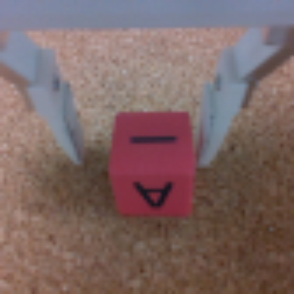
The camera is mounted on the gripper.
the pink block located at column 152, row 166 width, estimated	3 cm
